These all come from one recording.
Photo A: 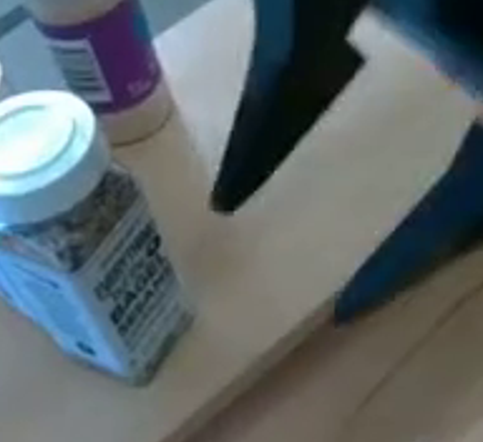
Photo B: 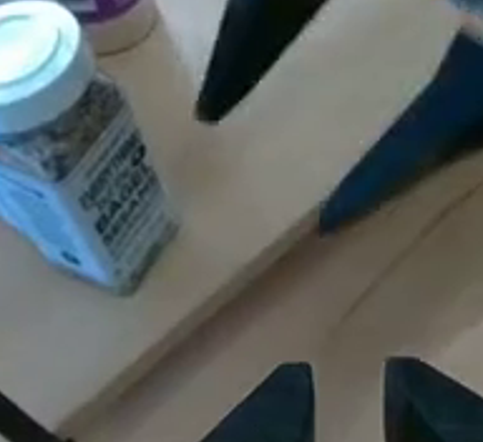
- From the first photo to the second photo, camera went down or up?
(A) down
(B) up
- (A)
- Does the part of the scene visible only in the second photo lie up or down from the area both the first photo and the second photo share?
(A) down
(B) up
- (A)
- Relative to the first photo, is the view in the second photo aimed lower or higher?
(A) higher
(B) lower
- (B)
